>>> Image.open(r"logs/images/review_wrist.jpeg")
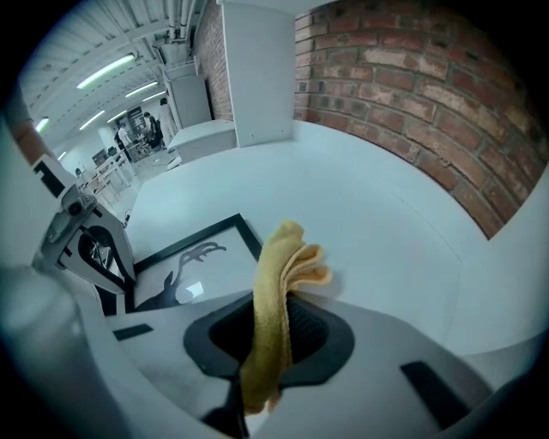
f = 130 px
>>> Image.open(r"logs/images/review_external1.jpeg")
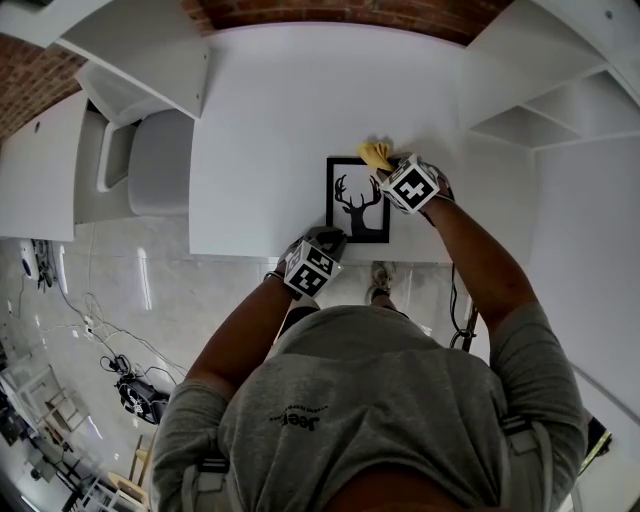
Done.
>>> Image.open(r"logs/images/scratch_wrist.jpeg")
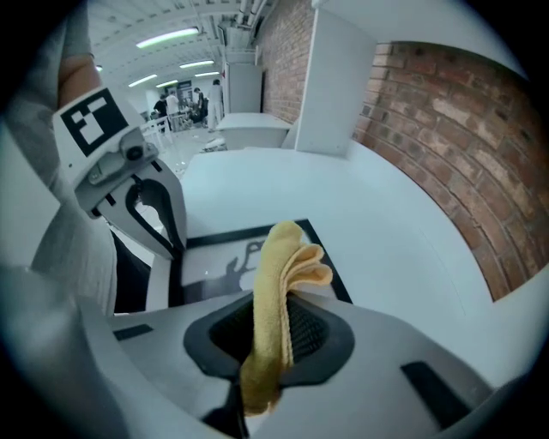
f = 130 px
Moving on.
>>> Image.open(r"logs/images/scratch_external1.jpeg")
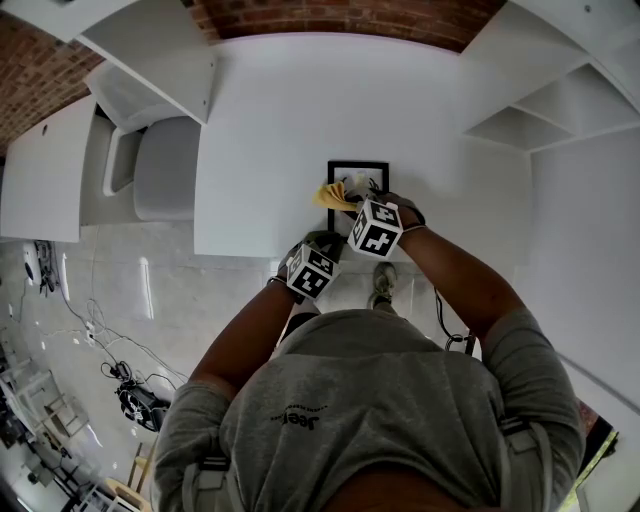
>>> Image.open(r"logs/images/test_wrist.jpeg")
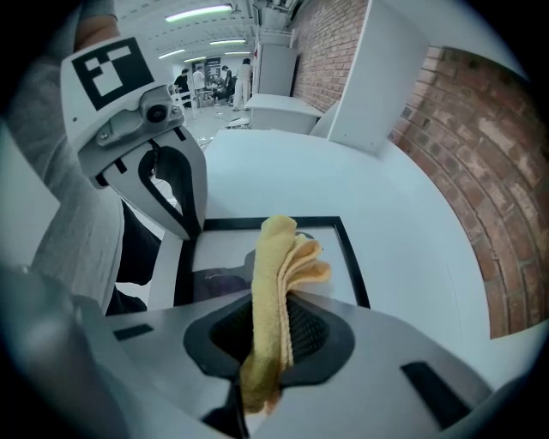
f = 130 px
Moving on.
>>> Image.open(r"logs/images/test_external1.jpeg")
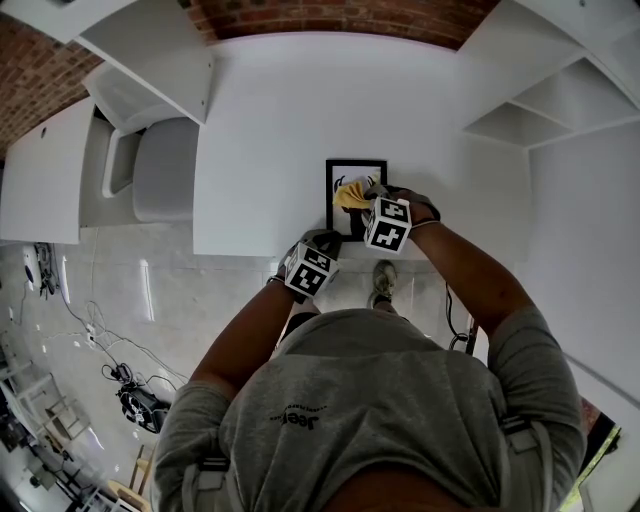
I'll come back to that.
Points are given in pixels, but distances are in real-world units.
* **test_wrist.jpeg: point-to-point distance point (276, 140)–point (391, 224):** 33.6 cm
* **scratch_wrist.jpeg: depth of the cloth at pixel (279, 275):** 9.6 cm
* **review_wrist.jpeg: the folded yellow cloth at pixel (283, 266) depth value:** 10.0 cm
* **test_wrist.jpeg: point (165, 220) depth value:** 9.4 cm
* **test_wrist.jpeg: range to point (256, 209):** 17.4 cm
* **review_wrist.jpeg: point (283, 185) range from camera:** 25.0 cm
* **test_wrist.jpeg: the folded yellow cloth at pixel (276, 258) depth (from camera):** 10.6 cm
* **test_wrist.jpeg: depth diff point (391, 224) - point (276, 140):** -11.8 cm
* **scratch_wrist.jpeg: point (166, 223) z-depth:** 13.0 cm
